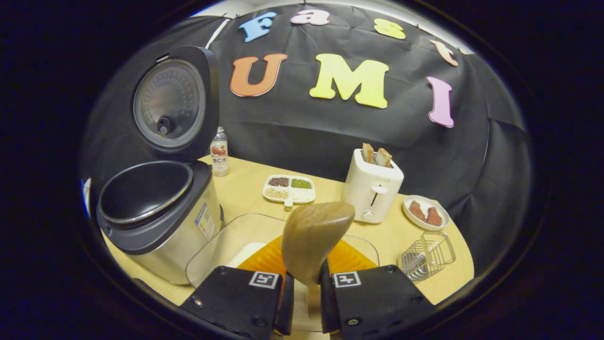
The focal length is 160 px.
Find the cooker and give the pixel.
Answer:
(156, 212)

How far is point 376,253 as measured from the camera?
0.841 feet

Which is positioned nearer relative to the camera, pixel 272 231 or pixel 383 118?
pixel 272 231

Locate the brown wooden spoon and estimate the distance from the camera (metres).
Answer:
(314, 239), 0.070 metres

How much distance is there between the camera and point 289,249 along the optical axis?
0.073 m

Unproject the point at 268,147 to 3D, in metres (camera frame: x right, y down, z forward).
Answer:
(-0.170, -0.142, 0.723)

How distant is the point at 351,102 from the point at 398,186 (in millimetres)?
473

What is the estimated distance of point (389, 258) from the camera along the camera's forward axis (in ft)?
0.778

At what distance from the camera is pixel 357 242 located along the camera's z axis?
0.944 feet

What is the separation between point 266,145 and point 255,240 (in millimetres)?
547

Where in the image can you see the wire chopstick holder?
[427, 258]

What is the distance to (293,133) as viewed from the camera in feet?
2.223

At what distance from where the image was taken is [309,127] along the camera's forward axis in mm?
654

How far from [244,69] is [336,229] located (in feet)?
2.916

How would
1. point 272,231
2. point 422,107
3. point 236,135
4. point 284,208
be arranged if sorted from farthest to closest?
point 236,135 → point 422,107 → point 284,208 → point 272,231

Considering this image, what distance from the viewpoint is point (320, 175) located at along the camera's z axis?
713 millimetres

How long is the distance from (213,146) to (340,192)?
485 mm

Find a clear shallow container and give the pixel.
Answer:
(212, 245)

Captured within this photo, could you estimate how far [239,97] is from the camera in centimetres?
65.1

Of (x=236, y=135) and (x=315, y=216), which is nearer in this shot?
(x=315, y=216)

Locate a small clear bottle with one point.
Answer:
(219, 151)

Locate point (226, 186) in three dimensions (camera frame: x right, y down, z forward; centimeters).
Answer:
(-25.9, 5.1, 46.3)
